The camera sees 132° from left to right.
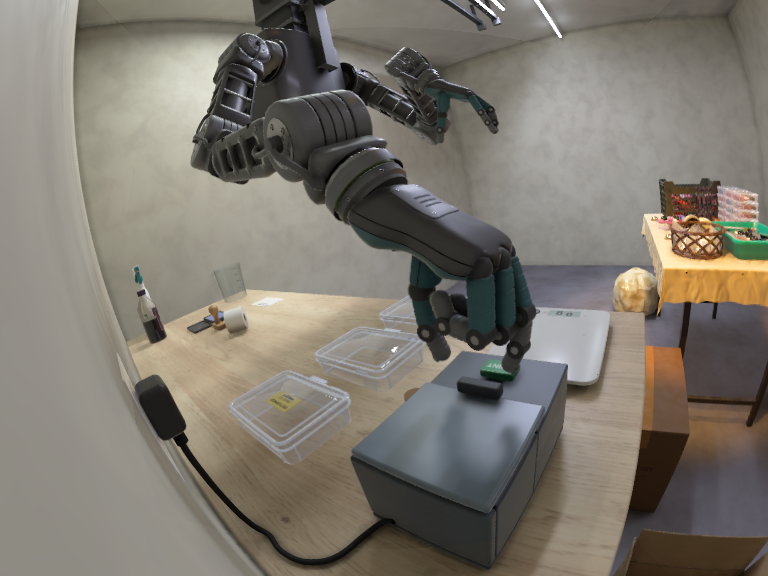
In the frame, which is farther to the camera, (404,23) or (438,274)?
(404,23)

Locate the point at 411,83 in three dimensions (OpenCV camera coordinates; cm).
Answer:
(6.1, -45.2, 63.7)

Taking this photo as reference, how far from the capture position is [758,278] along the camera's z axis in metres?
0.614

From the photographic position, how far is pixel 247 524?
0.788 ft

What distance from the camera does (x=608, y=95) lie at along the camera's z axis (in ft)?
7.948

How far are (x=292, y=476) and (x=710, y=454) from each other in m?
1.561

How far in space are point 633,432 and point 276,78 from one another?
957 mm

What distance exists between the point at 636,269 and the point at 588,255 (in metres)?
1.306

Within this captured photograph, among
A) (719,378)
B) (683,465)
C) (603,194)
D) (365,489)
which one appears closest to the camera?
(365,489)

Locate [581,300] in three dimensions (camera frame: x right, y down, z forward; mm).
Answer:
(1669, 106, 2466)

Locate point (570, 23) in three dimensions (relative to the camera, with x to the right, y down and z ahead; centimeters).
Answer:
(184.6, -261.8, 217.4)

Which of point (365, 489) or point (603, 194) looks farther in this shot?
point (603, 194)

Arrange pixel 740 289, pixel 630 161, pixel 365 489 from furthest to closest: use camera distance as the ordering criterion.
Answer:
pixel 630 161
pixel 740 289
pixel 365 489

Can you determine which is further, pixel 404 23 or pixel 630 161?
pixel 630 161

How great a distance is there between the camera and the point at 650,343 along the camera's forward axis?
5.265 feet

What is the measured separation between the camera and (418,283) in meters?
0.254

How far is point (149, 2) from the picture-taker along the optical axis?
39.66 inches

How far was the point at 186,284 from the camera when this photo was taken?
1.590m

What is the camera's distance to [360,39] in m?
2.382

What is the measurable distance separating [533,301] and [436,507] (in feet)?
9.273

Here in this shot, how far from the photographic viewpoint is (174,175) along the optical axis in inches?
58.74

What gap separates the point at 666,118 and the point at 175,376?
158.49 inches

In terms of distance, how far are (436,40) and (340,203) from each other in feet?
11.259
